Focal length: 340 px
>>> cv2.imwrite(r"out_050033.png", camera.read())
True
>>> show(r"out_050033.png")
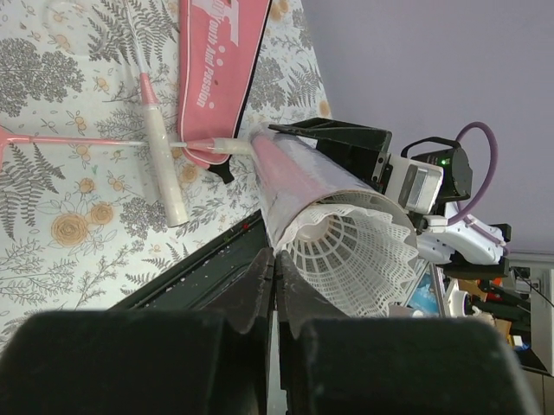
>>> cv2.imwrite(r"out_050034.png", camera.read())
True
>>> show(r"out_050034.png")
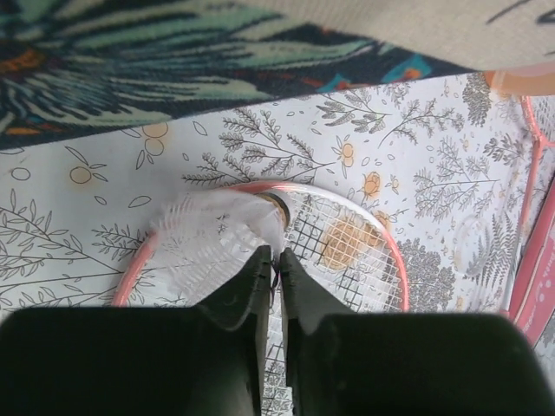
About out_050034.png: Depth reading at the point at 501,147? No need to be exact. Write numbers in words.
three hundred eighty-eight millimetres
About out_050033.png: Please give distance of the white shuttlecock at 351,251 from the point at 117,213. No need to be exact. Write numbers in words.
three hundred fifty-three millimetres
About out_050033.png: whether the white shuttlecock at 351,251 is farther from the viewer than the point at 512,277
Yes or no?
no
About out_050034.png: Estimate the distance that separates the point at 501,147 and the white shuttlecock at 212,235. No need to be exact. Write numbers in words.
three hundred sixty-nine millimetres
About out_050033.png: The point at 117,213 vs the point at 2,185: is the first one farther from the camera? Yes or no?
yes
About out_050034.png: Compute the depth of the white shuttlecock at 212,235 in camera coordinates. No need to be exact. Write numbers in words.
one hundred eighty-three millimetres
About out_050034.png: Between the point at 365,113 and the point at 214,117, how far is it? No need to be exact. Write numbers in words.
one hundred twenty-four millimetres
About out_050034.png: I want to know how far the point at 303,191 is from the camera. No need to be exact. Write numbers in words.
two hundred thirty-one millimetres
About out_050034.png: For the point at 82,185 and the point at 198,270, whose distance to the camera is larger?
the point at 198,270
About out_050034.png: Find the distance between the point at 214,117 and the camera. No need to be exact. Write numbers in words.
one hundred ninety millimetres
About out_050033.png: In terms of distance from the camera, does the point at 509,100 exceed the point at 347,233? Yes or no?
yes
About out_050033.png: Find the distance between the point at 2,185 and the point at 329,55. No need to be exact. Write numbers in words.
seven hundred eleven millimetres
